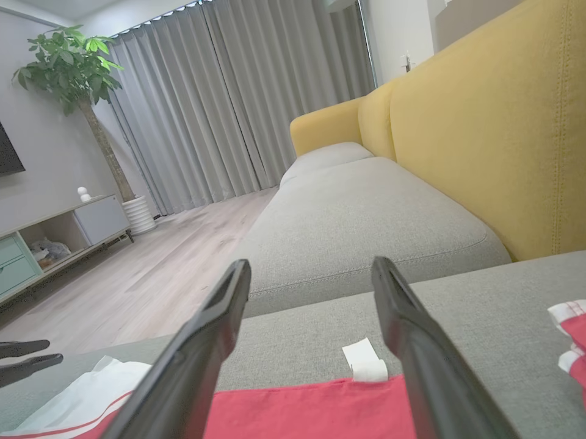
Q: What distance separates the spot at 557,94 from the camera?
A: 36.9cm
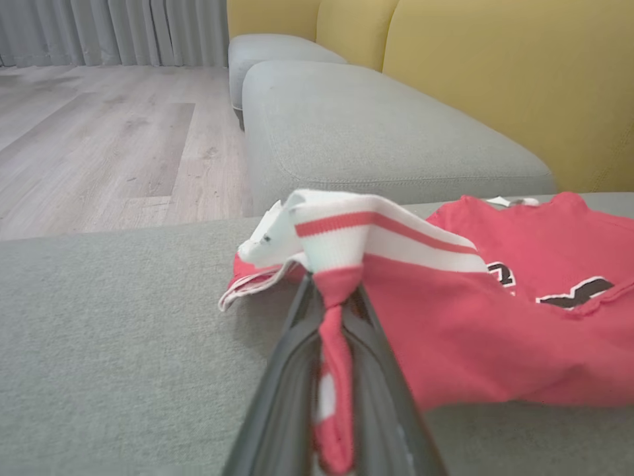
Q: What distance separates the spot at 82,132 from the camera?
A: 152.0cm
